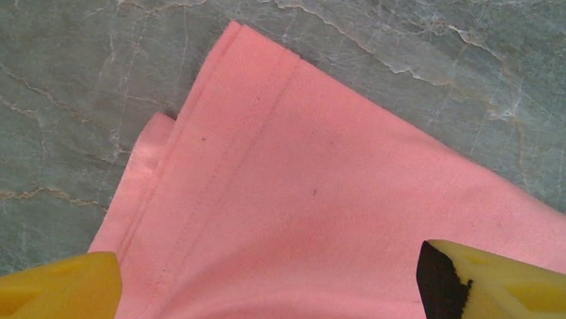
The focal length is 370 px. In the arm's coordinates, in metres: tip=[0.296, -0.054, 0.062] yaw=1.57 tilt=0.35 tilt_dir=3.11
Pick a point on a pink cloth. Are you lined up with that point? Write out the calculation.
Pink cloth: at (268, 222)
Spot straight below the gripper: (267, 201)
Error right in the picture: about 0.000 m
Error up in the picture: about -0.009 m
Picture right, in the arm's axes = (cos(yaw), sin(yaw)) = (cos(1.57), sin(1.57)) = (0.001, 1.000)
Picture up, in the arm's axes = (-sin(yaw), cos(yaw)) = (-1.000, 0.001)
Move = error right * picture right + error up * picture up = 0.000 * (0.001, 1.000) + (-0.009) * (-1.000, 0.001) = (0.009, 0.000) m
Goal = tip + move = (0.296, -0.054) + (0.009, 0.000) = (0.305, -0.054) m
Length of the move = sqrt(0.009^2 + 0.000^2) = 0.009 m
Lined up (within 0.02 m)? 0.009 < 0.02, so yes
